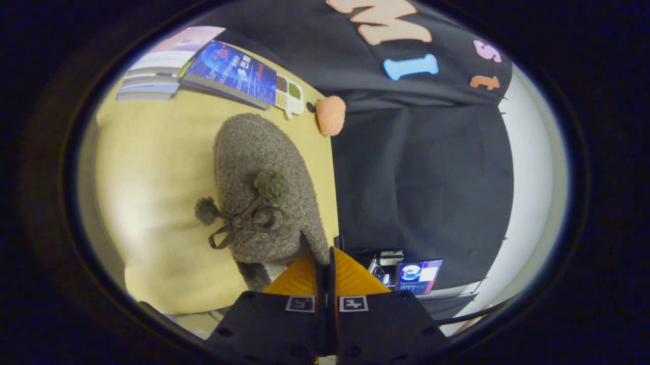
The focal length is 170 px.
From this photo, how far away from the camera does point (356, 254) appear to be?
1.219m

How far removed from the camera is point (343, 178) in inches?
45.55

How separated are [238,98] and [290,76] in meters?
0.341

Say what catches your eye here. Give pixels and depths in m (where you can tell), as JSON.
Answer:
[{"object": "lit screen", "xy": [419, 276], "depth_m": 0.913}, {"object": "grey fuzzy shoe", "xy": [264, 182]}, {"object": "blue-covered book", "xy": [231, 73]}, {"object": "yellow table", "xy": [152, 202]}]

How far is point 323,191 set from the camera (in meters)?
0.591

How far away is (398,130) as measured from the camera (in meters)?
0.971

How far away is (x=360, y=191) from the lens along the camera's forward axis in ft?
3.685

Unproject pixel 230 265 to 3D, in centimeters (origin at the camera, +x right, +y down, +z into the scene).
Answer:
(-19.2, 17.1, 24.9)

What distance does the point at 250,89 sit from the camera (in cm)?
27.4

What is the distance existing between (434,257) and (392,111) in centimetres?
125.6

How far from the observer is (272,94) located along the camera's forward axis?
34.8cm

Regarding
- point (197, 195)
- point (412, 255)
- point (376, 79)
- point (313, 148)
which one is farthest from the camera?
point (412, 255)

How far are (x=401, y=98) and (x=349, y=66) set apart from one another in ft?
1.512

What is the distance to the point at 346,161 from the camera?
44.28 inches

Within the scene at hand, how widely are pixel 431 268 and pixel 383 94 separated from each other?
134.9 centimetres

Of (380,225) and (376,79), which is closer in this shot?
(376,79)

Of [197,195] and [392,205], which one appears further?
[392,205]

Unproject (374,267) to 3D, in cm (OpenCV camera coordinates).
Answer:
(32.6, 65.3, 105.5)
